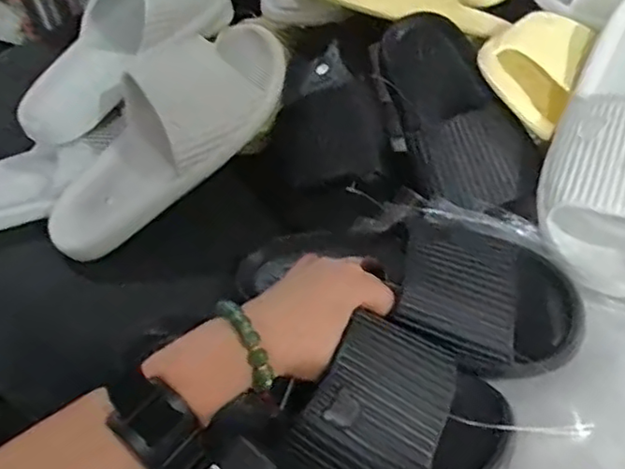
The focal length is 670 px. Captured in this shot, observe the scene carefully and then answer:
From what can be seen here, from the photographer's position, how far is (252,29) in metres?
0.63

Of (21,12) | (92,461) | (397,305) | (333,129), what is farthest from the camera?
(21,12)

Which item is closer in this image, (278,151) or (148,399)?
(148,399)

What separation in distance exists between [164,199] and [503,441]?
0.35 m

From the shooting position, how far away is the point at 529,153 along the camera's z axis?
0.55 meters

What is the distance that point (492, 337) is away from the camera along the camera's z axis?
449 mm

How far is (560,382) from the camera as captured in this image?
442mm

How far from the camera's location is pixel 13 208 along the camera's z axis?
26.31 inches

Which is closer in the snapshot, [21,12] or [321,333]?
[321,333]

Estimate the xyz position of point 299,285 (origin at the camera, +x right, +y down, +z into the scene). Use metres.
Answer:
(-0.008, 0.032, 0.426)

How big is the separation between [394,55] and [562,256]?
27.0 centimetres

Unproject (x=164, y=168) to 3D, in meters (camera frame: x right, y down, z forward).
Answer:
(-0.130, -0.058, 0.593)

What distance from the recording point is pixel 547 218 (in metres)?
0.51

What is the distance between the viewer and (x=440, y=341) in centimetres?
44.1

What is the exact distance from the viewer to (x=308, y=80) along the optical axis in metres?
0.70

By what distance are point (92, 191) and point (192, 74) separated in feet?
0.47

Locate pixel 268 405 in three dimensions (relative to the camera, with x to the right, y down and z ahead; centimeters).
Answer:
(-2.5, 9.9, 38.6)

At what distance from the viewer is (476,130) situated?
0.56m

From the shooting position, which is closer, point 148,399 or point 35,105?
point 148,399

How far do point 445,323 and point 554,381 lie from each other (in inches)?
3.30

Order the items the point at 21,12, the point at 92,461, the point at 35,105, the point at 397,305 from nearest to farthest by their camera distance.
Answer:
1. the point at 92,461
2. the point at 397,305
3. the point at 35,105
4. the point at 21,12

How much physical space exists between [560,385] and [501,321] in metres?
0.06

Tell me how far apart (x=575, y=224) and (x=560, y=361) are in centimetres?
11.3
